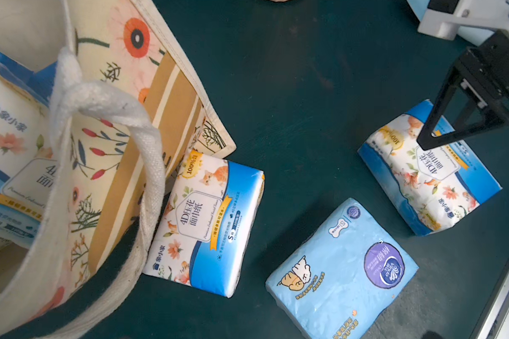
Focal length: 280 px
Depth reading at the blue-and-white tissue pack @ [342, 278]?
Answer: 29.0cm
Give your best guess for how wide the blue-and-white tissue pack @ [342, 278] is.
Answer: 13.1cm
